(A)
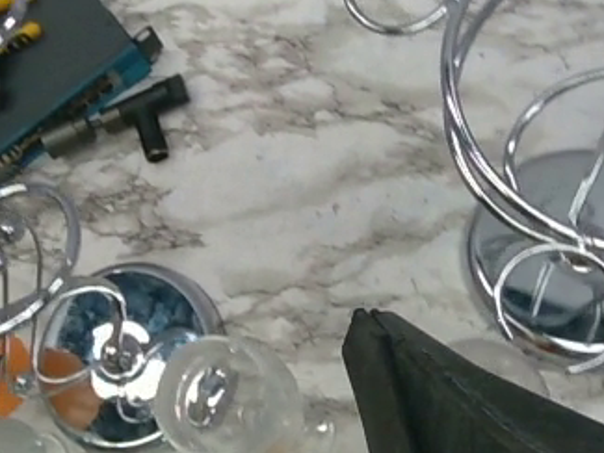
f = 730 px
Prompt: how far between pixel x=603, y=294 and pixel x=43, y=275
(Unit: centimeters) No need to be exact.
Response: About 41 centimetres

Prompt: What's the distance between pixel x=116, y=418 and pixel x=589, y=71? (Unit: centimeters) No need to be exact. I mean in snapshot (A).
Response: About 42 centimetres

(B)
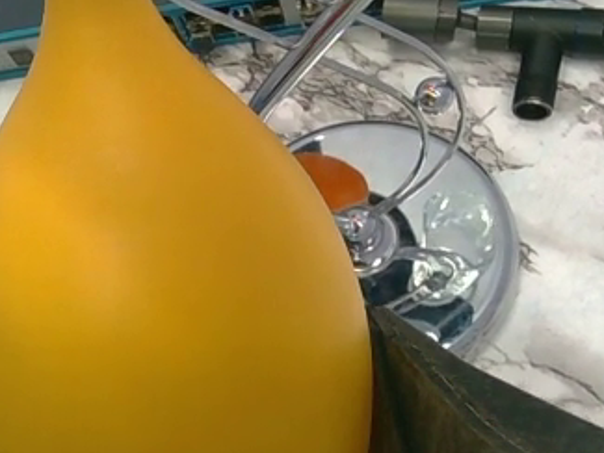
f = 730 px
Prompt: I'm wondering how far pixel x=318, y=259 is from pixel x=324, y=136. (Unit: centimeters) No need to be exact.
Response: About 32 centimetres

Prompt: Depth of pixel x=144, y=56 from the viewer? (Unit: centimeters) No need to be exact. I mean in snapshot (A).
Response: About 61 centimetres

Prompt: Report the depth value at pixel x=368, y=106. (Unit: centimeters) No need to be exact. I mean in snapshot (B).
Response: About 43 centimetres

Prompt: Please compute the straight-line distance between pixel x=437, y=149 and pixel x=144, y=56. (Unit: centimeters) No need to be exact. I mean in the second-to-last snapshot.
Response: About 25 centimetres

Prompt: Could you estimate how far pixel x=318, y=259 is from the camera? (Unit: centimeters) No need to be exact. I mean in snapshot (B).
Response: About 10 centimetres

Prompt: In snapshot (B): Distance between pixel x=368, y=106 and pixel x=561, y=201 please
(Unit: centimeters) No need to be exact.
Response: About 12 centimetres

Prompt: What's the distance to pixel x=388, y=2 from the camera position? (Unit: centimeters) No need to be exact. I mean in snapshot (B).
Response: About 41 centimetres

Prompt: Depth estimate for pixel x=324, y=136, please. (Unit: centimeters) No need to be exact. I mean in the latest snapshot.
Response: About 41 centimetres

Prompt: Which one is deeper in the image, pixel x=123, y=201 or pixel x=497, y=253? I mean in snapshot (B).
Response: Pixel x=497, y=253

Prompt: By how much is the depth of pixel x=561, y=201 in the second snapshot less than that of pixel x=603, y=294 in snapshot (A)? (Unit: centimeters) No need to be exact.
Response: 10 centimetres

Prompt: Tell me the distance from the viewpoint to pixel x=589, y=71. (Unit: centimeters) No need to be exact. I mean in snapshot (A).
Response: About 55 centimetres

